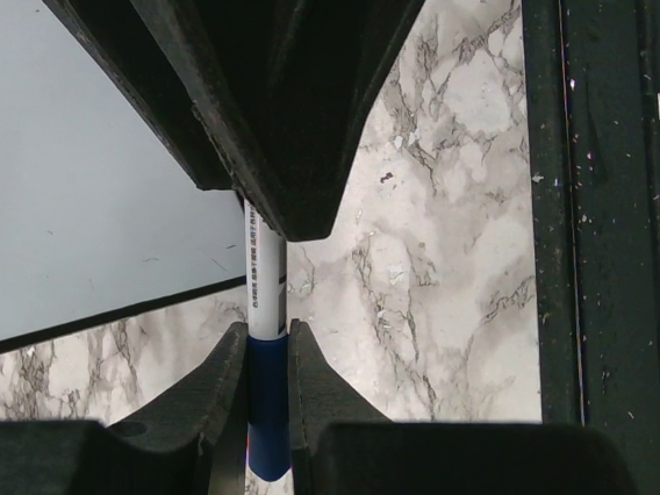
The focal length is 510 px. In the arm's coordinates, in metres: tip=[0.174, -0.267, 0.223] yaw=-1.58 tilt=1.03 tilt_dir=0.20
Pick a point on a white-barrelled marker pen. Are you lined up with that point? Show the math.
White-barrelled marker pen: at (266, 287)
Spot straight below the gripper: (379, 332)
Offset right in the picture: about 0.010 m, after correcting for the viewing angle (in raw pixels, the point is left of the landing spot)
Offset up in the picture: about 0.011 m
Picture right, in the arm's axes = (cos(yaw), sin(yaw)) = (cos(-1.58), sin(-1.58)) = (-0.009, -1.000)
Picture up, in the arm's axes = (-sin(yaw), cos(yaw)) = (1.000, -0.009)
Move = offset right * picture right + offset up * picture up = 0.010 * (-0.009, -1.000) + 0.011 * (1.000, -0.009) = (0.011, -0.010) m
Target = tip + move = (0.174, -0.267) + (0.011, -0.010) = (0.185, -0.277) m
Distance to move = sqrt(0.011^2 + (-0.010)^2) = 0.015 m
Lined up (within 0.02 m)? 0.015 < 0.02, so yes
